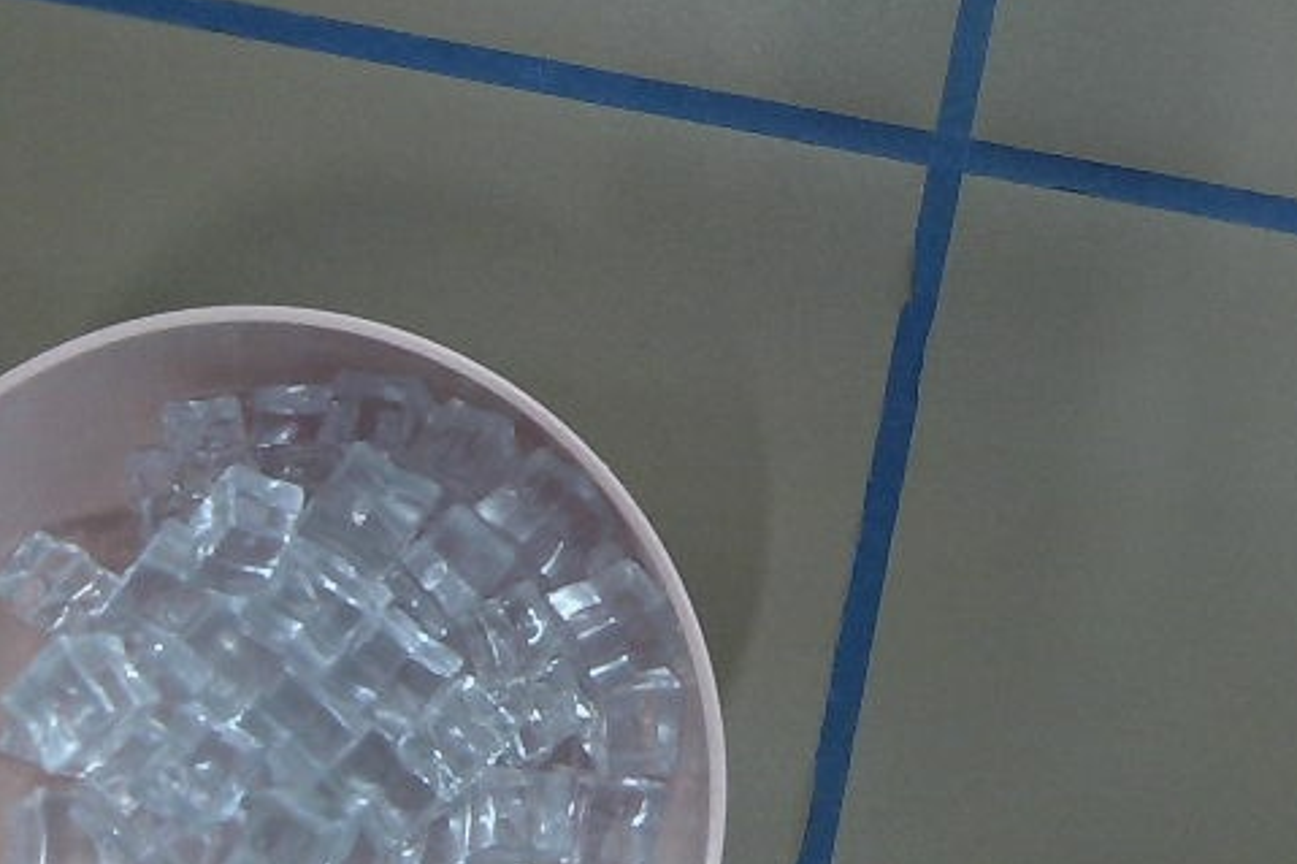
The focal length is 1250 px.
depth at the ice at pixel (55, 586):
309 millimeters
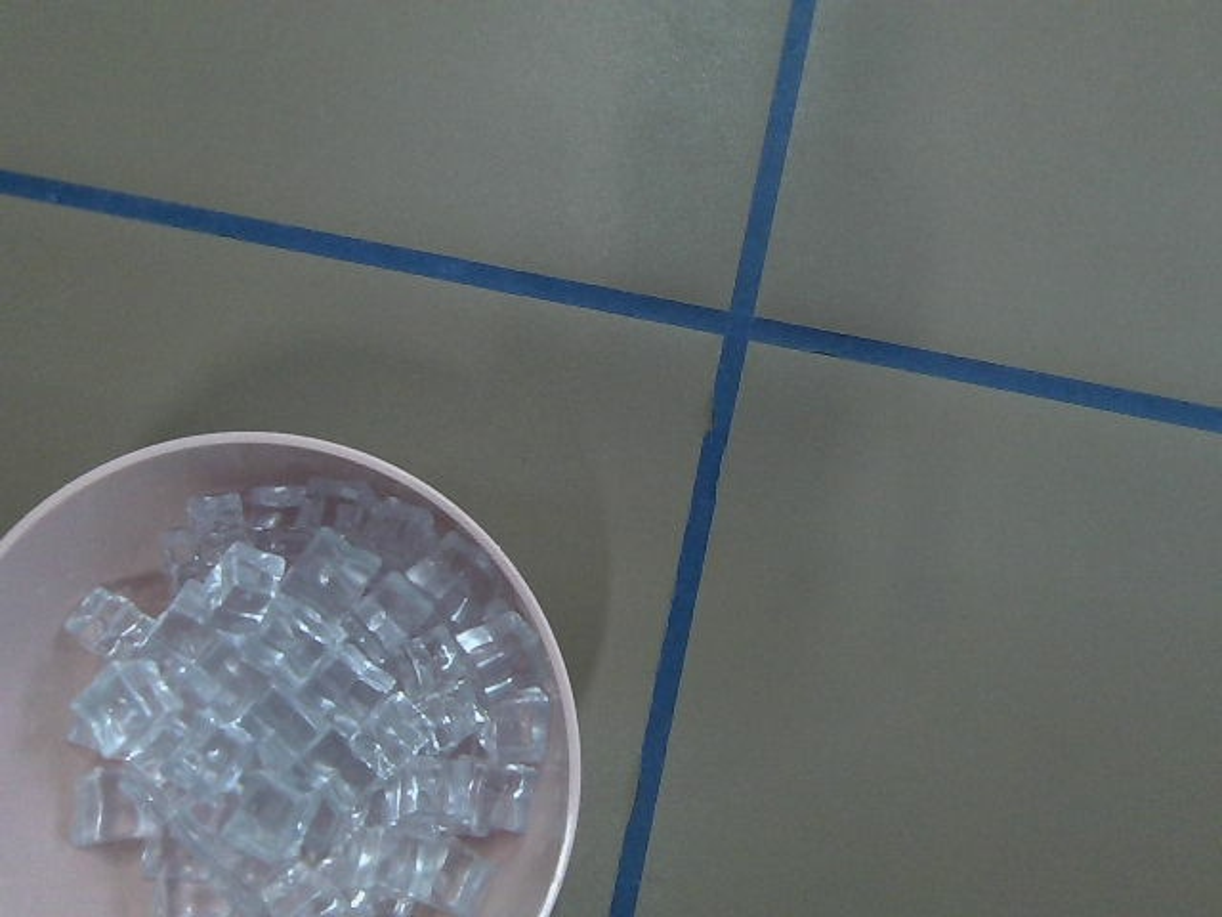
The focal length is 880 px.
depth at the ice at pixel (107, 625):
310 millimeters
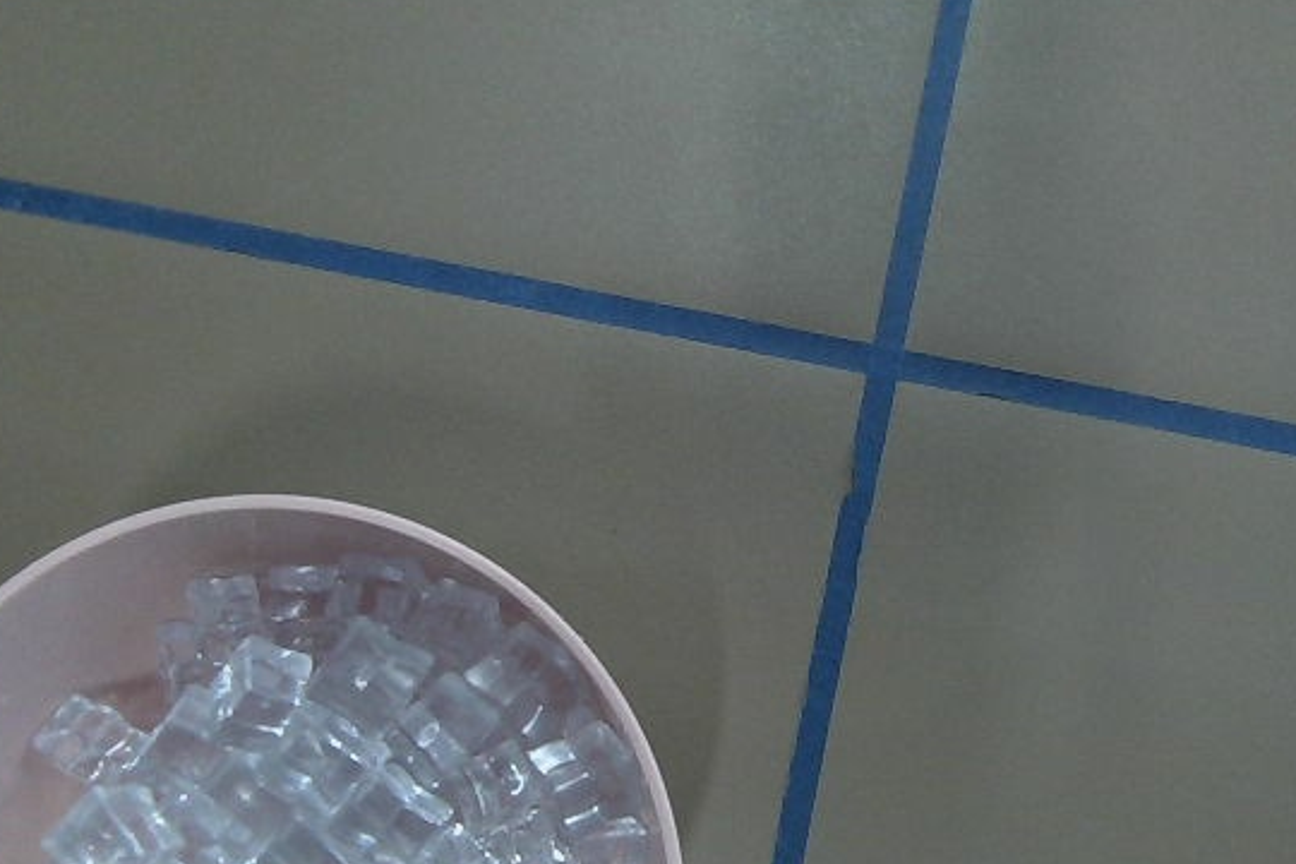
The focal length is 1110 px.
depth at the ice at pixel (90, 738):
309 millimeters
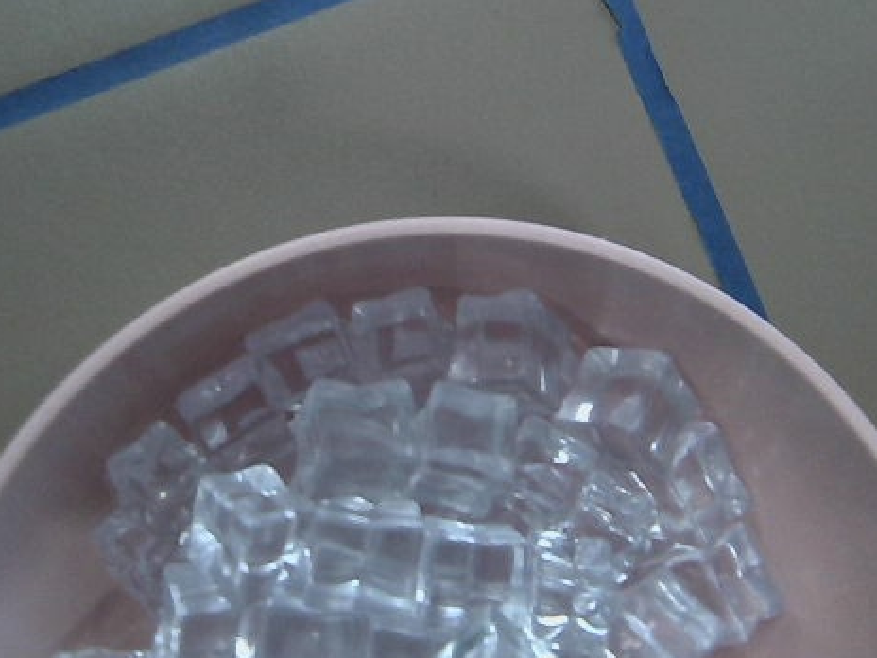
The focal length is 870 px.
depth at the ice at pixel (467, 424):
204 millimeters
